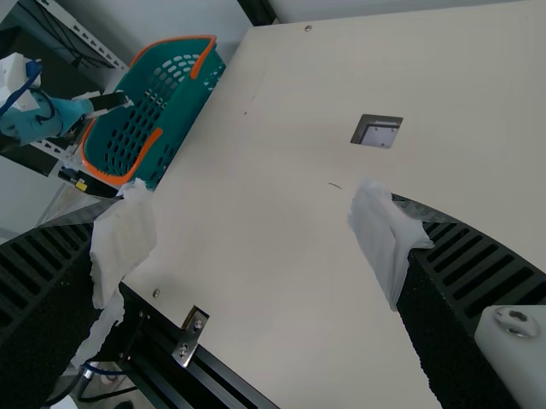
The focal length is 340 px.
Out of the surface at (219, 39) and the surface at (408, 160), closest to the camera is the surface at (408, 160).
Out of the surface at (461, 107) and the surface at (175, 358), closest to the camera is the surface at (461, 107).
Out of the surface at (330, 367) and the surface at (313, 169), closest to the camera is the surface at (330, 367).
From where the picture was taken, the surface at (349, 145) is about 48 centimetres away.
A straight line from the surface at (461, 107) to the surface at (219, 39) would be 71 centimetres long.
